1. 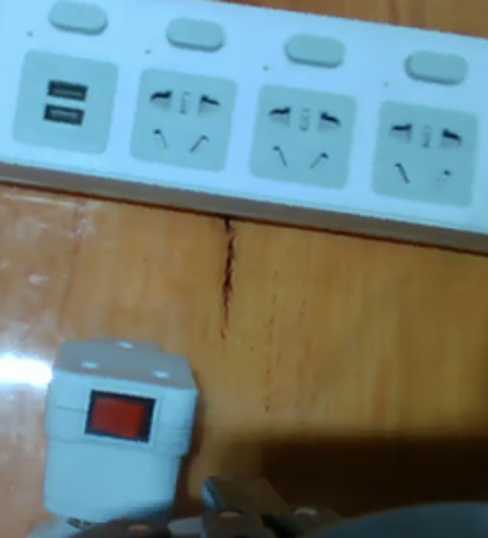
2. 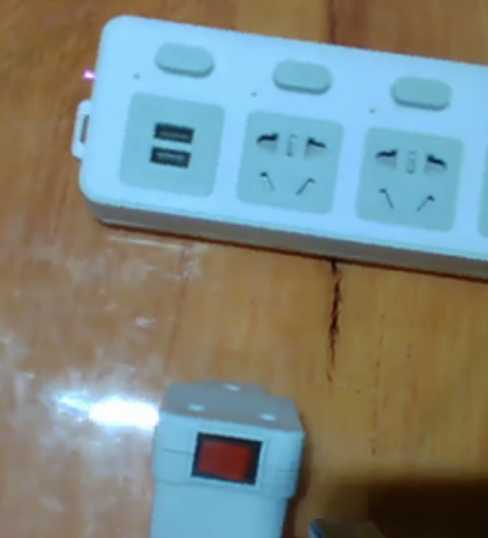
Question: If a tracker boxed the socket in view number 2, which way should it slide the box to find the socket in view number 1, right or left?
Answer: left

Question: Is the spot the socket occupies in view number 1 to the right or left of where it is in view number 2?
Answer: left

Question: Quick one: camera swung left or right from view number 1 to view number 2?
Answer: left

